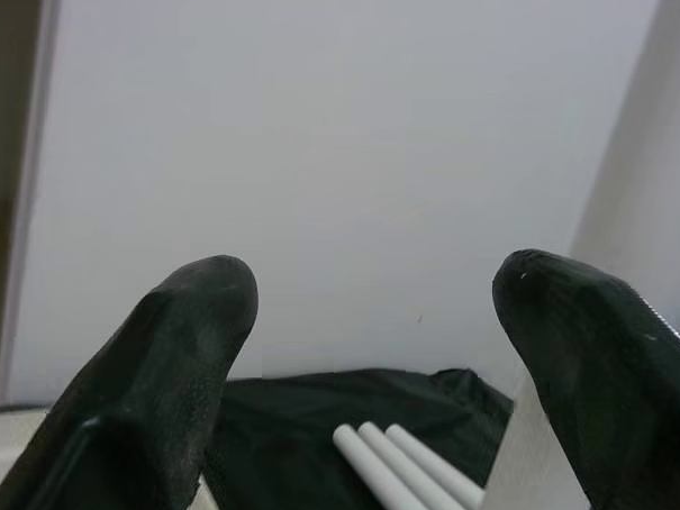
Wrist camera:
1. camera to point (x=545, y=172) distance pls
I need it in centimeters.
80.5
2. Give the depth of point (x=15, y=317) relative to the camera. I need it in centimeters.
43.3
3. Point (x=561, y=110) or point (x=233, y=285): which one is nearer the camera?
point (x=233, y=285)
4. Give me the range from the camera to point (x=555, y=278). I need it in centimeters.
8.1
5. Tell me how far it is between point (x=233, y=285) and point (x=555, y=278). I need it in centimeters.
6.0
